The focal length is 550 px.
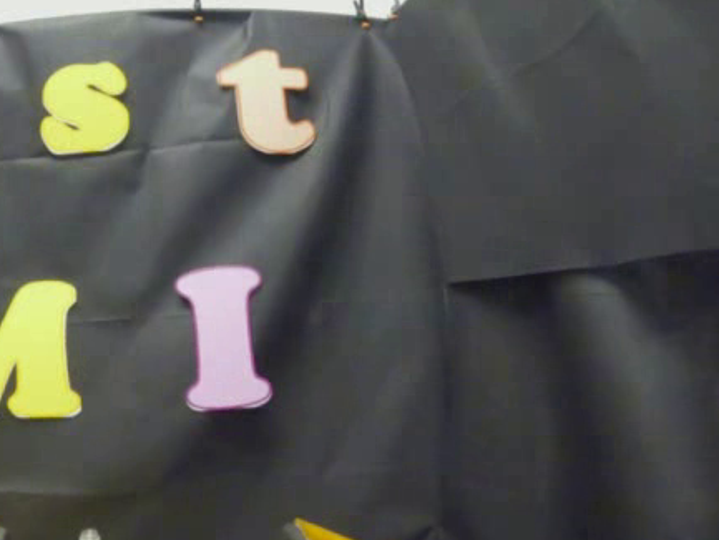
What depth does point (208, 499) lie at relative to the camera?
0.917 meters

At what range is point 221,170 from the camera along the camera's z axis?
1.055 m

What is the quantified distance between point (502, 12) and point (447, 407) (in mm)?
871

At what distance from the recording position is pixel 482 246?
1.000 meters

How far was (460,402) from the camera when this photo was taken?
3.355ft

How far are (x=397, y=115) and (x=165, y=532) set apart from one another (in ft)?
3.689

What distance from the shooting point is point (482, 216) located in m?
1.001

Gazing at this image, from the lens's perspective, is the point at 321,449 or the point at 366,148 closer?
the point at 321,449

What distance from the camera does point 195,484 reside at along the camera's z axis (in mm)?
914

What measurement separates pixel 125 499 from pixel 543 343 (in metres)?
0.833

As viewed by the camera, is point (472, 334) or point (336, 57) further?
point (336, 57)

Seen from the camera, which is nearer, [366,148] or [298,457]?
[298,457]

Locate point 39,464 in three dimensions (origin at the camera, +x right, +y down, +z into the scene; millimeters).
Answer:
(-593, 430, 819)

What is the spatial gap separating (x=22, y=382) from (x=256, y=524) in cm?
57.6

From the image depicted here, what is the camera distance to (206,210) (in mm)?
1032

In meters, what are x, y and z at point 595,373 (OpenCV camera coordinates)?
(0.376, 0.154, 0.750)

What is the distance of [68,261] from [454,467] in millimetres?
912

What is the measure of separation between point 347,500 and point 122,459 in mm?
466

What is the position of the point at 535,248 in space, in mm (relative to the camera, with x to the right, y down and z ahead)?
(306, -47, 878)

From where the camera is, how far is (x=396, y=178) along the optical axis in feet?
3.769

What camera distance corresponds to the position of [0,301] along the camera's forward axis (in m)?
0.865
